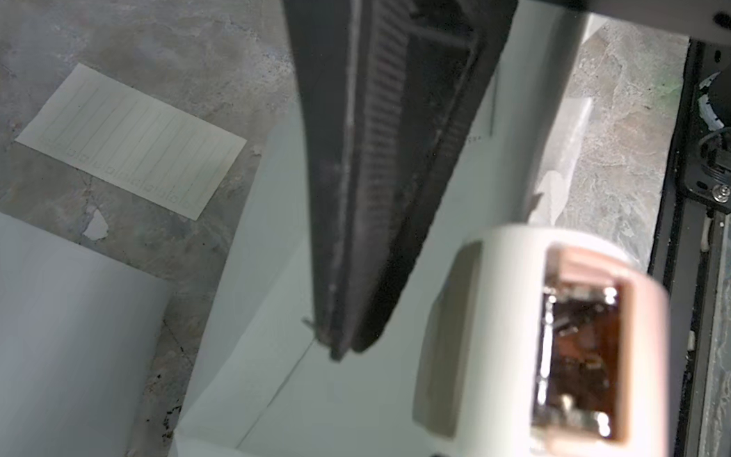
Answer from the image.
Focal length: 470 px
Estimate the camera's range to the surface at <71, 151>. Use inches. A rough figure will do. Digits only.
15
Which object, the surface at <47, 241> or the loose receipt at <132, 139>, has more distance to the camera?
loose receipt at <132, 139>
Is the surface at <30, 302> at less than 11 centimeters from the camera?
No
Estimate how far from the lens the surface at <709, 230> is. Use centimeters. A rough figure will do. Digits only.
35
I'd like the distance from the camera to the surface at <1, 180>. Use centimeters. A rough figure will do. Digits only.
38
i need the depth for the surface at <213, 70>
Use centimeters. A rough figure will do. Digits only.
41
